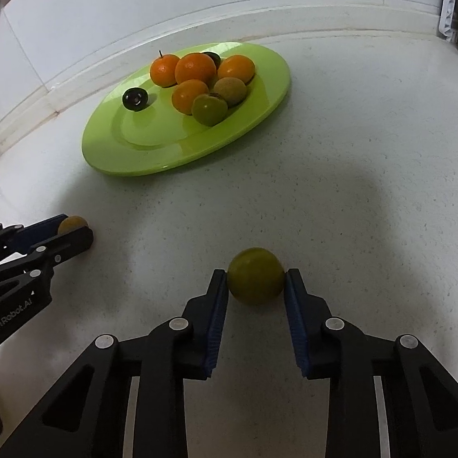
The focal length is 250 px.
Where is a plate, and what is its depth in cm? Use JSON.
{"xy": [123, 142], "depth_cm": 20.2}
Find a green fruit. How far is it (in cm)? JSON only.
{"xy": [255, 273], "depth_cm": 10.5}
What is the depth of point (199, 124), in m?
0.198
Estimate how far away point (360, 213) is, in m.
0.141
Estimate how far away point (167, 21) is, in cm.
26.6
